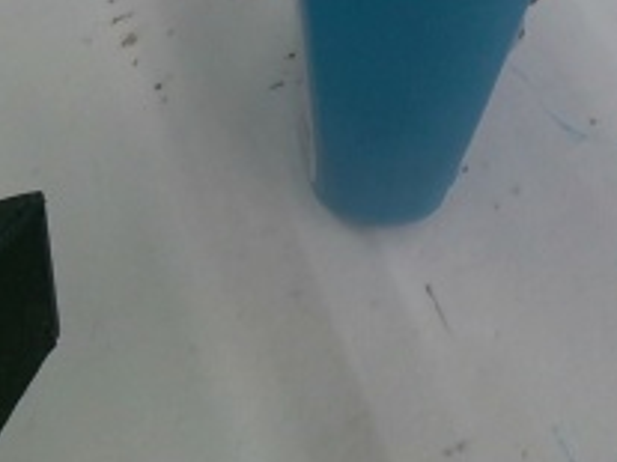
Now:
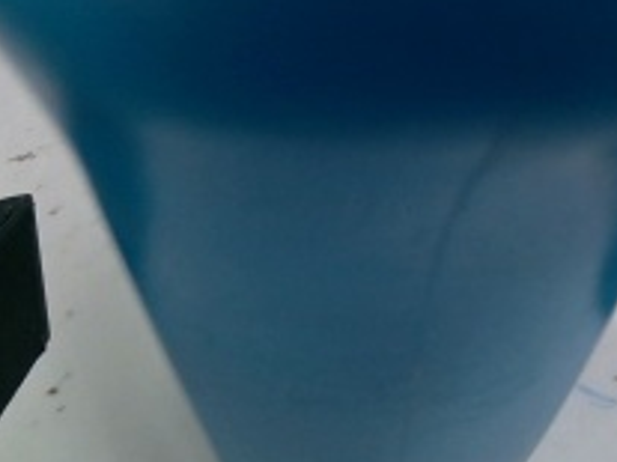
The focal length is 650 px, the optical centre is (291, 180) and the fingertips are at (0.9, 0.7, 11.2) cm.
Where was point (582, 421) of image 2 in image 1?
[556, 147]
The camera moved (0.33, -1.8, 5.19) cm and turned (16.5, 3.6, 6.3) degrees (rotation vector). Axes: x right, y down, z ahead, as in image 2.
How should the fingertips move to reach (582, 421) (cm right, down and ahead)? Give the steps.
Same point in image 1: (556, 147)
Lens distortion: small
With the camera's turn undone = (556, 147) rotated by (-16.5, -3.6, -6.3) degrees = (519, 308)
Parallax in y = 308 - 421 = -113 px
Pixels from centre = 308 - 180 = 128 px
Depth = (focal length * move down - pixels from centre * move ahead) / parallax = (650 * (-1.8) - 128 * 5.19) / (-113) = (-1170 - 664.32) / (-113) = -1834.32 / (-113) = 16.2 cm
Right of the camera = (x - centre x) * depth / focal length = (582 - 291) * 16.2 / 650 = 7.3 cm
Down from the camera = (y - centre y) * depth / focal length = (421 - 180) * 16.2 / 650 = 6.0 cm
From the fingertips = (right, down, depth) - fingertips = (7.3, 6.0, 16.2) - (0.9, 0.7, 11.2) = (6.4, 5.3, 5.0) cm
Between the fingers? no
